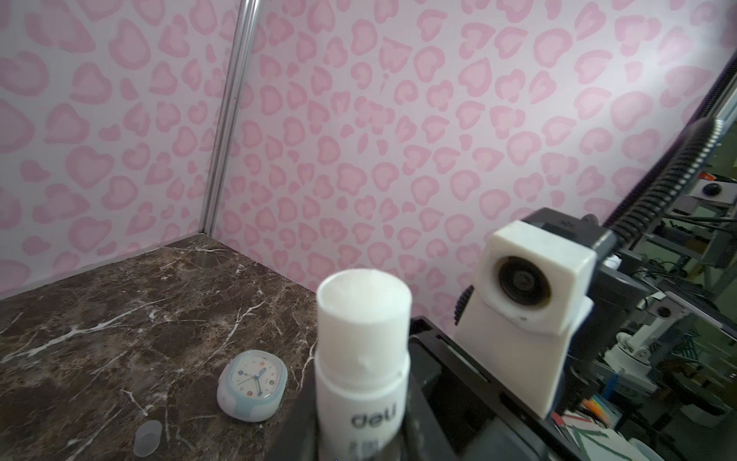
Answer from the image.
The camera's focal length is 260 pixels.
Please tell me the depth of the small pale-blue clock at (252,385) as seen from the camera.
Roughly 15.9 inches.
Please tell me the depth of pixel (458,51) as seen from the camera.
Roughly 23.4 inches.
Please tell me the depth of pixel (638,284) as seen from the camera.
Roughly 5.9 inches.
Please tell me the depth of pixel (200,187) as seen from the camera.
Roughly 29.3 inches.
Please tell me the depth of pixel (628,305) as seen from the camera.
Roughly 5.8 inches.
